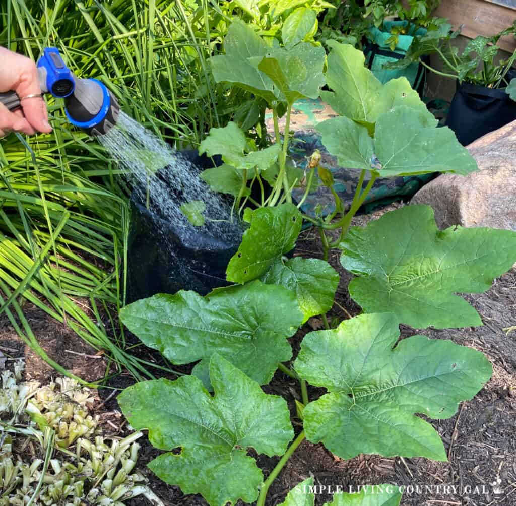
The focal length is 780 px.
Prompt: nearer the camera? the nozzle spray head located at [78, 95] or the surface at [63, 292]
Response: Pretty sure it's the nozzle spray head located at [78, 95].

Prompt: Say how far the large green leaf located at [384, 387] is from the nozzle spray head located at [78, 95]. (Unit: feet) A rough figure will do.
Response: Approximately 2ft.

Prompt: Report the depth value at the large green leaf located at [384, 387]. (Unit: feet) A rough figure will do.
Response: I'd say 4ft.

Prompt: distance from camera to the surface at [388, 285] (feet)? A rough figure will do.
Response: Depth: 4ft.

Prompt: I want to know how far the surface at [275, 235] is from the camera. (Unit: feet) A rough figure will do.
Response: That's 4ft.

